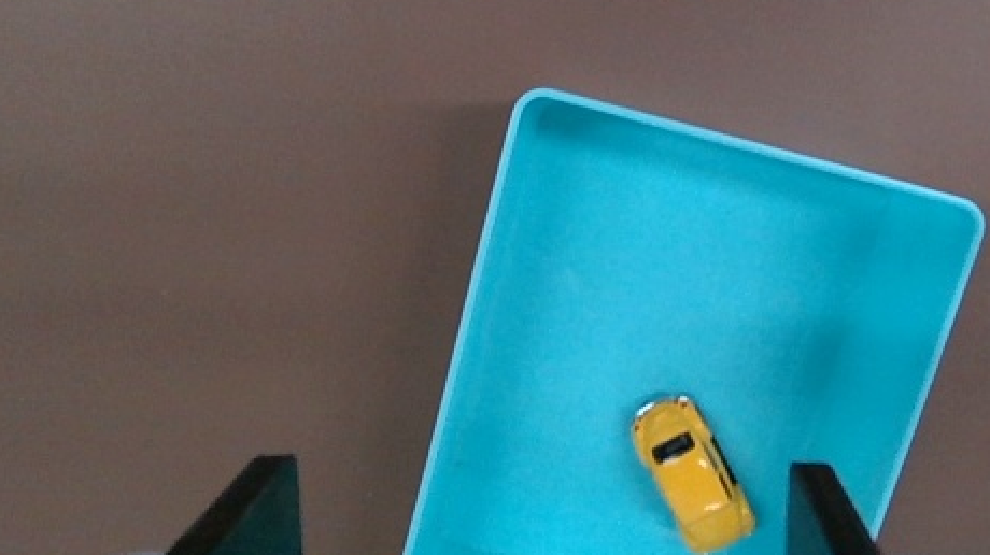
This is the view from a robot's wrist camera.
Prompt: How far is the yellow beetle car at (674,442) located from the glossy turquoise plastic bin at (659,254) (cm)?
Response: 11.3 centimetres

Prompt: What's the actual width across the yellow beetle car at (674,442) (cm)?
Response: 4.3 centimetres

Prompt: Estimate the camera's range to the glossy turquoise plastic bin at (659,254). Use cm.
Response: 51.4 centimetres

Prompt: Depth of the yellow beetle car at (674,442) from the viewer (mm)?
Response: 503 millimetres

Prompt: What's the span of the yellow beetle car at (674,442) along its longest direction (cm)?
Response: 10.1 centimetres

